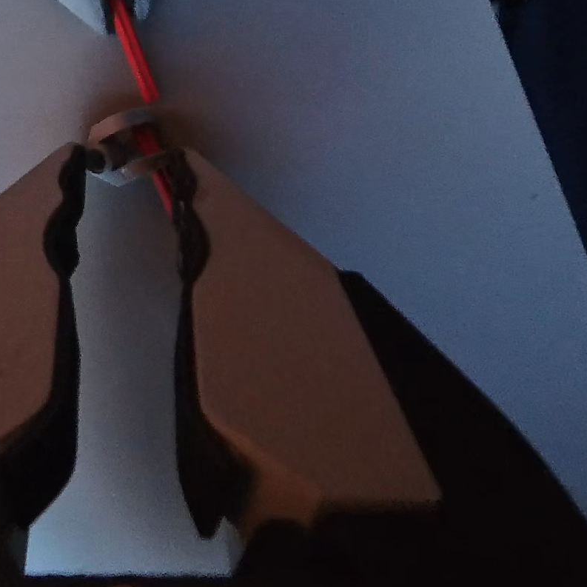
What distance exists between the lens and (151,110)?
14.2 cm

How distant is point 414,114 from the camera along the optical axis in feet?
0.529

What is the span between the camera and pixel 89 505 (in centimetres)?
15.6

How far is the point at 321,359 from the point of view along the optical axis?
0.280 ft

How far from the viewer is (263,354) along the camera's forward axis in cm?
8.4

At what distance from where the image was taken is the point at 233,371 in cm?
8.0

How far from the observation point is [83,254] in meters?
0.147
